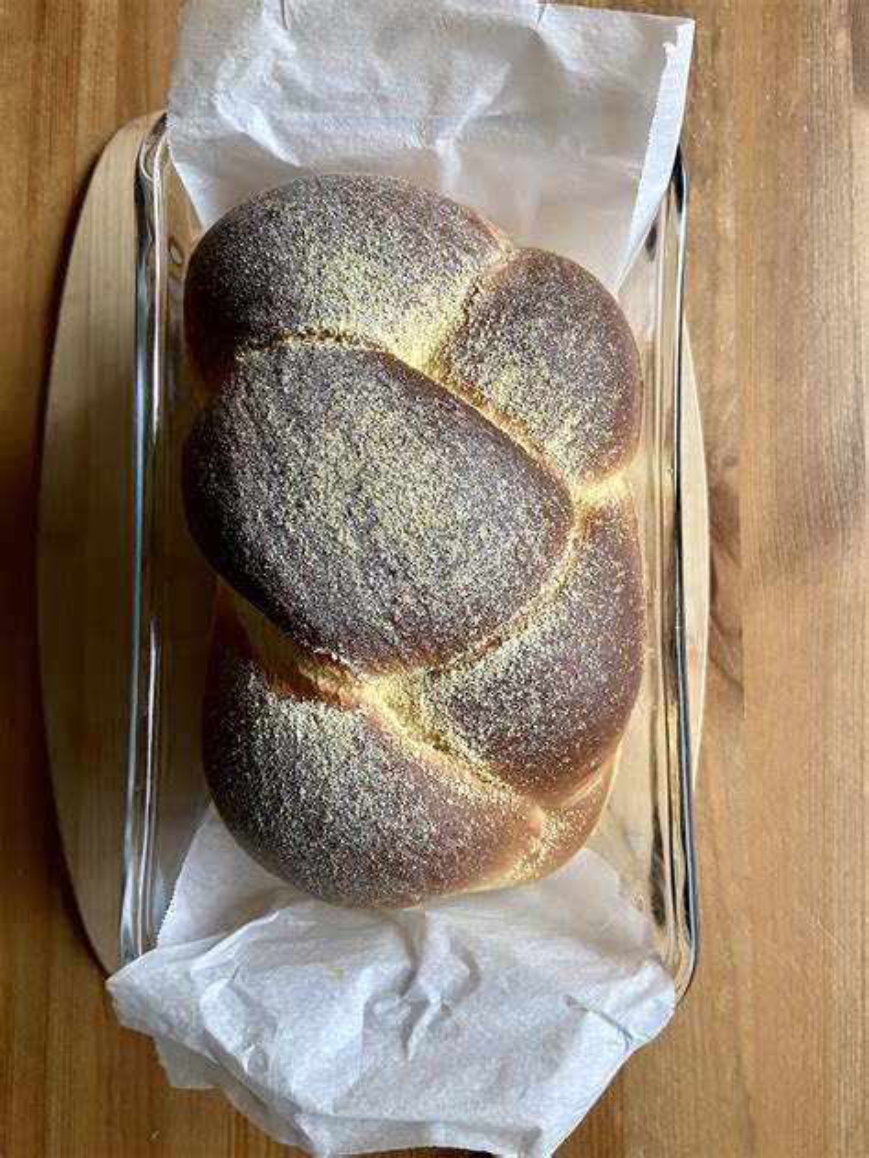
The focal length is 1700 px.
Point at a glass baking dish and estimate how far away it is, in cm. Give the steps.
Position in the image: (187, 589)
Endpoints: (136, 471), (686, 728)
Apparent size = sqrt((686 - 136)^2 + (728 - 471)^2) = 607 px
True size: about 15.5 cm
Distance = focal length * true size / apparent size = 1700 * 15.5 / 607 = 43.4 cm
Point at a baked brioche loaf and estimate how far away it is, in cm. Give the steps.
Position in the image: (409, 543)
Endpoints: (382, 180), (437, 895)
Apparent size = sqrt((437 - 382)^2 + (895 - 180)^2) = 717 px
True size: about 16.3 cm
Distance = focal length * true size / apparent size = 1700 * 16.3 / 717 = 38.6 cm
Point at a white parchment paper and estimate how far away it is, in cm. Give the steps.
Position in the image: (400, 1005)
Endpoints: (114, 994), (670, 1015)
Apparent size = sqrt((670 - 114)^2 + (1015 - 994)^2) = 556 px
True size: about 13.4 cm
Distance = focal length * true size / apparent size = 1700 * 13.4 / 556 = 41.0 cm
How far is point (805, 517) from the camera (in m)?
0.49
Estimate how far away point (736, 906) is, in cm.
48.4
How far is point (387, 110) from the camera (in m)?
0.43
